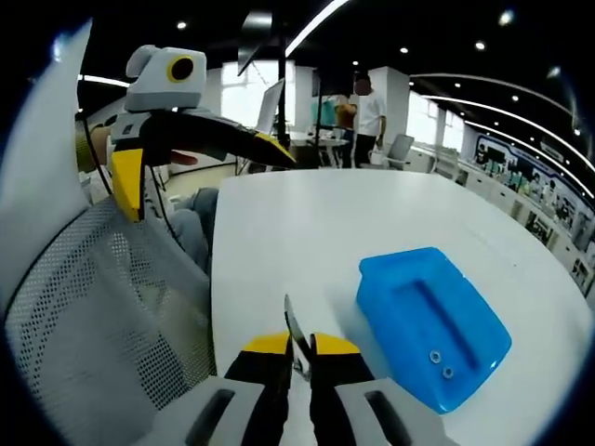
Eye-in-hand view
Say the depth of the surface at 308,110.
351.9 cm.
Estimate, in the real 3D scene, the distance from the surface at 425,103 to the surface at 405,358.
560.6 cm.
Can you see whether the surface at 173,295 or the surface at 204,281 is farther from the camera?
The surface at 204,281.
